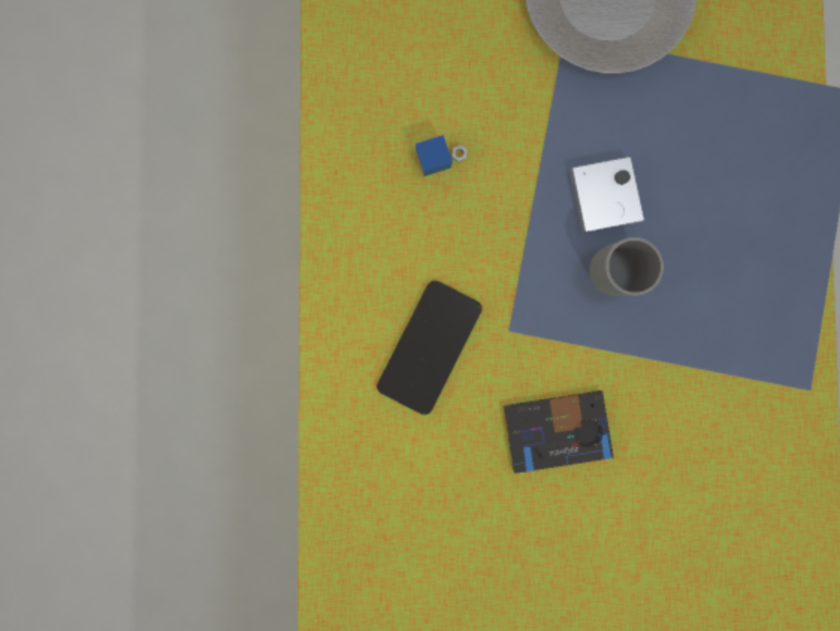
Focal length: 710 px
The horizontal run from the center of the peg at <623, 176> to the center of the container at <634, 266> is 10.4 cm.
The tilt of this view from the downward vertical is 1°.
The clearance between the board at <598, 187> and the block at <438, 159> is 13.7 cm.
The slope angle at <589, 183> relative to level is 1°.
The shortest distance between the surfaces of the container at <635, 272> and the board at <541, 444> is 10.8 cm.
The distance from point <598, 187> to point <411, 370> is 29.5 cm.
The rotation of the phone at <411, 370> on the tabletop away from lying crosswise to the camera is 63°.
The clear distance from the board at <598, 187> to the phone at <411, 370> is 14.3 cm.
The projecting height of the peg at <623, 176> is 0.7 cm.
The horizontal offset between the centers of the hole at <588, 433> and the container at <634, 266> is 18.6 cm.
